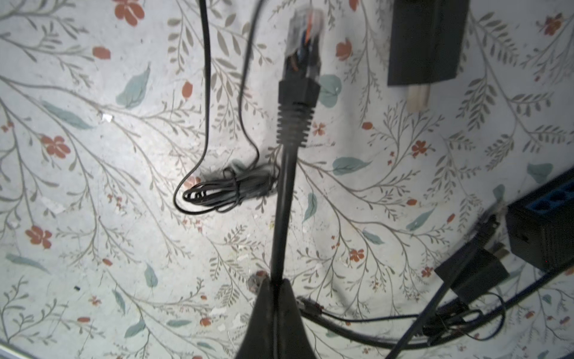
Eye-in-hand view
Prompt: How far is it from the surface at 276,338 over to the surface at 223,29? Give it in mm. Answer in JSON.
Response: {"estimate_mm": 145}

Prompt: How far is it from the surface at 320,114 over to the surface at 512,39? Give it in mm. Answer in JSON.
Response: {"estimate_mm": 144}

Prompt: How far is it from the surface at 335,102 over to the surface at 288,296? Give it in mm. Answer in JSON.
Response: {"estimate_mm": 119}

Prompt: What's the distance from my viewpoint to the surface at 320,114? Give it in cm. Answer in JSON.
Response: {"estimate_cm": 14.5}

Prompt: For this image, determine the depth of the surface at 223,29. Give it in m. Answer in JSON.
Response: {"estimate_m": 0.121}

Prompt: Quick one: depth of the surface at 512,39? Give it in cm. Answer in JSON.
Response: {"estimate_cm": 14.3}

